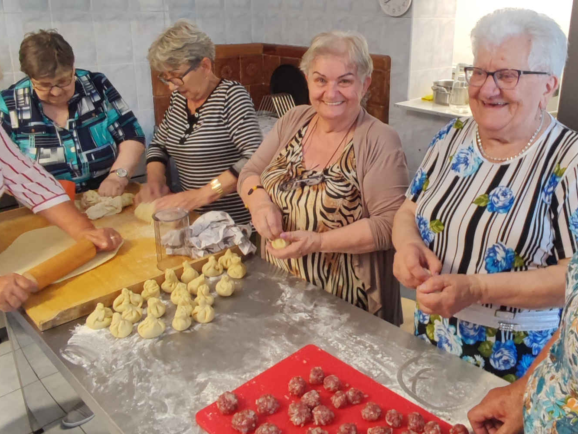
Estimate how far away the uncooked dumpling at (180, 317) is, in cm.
146.1
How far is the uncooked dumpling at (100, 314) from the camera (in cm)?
146.0
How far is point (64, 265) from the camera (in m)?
1.63
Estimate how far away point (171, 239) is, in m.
1.76
